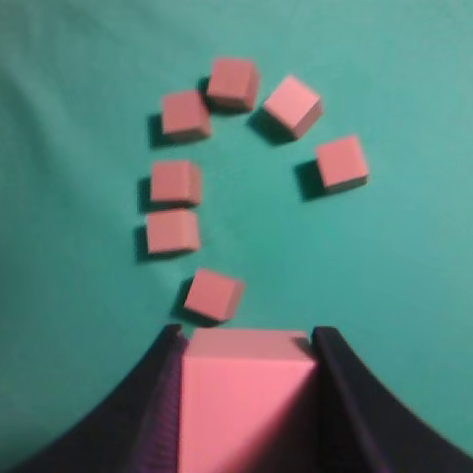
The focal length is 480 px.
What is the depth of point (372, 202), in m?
0.363
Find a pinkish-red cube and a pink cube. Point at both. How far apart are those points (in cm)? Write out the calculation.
Pinkish-red cube: at (184, 112), depth ~ 37.7 cm
Pink cube: at (294, 103), depth ~ 35.9 cm
Difference across the image ~ 8.4 cm
Depth difference = 37.7 - 35.9 = 1.8 cm
Total distance = sqrt(difference across the image**2 + depth difference**2) = sqrt(8.4**2 + 1.8**2) = 8.6 cm
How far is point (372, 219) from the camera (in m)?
0.361
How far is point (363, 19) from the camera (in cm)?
38.9
